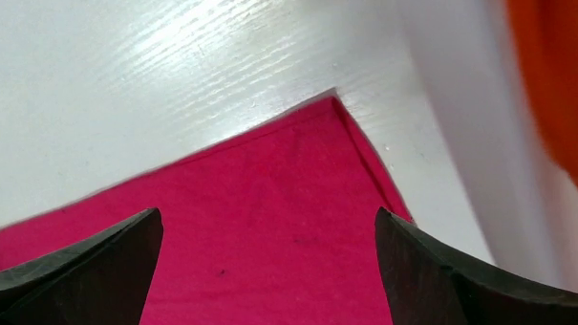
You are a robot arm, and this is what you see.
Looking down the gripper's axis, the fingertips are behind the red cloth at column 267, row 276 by 4.1 cm.
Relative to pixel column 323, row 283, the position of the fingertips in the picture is higher.
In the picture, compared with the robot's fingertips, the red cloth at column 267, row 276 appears lower.
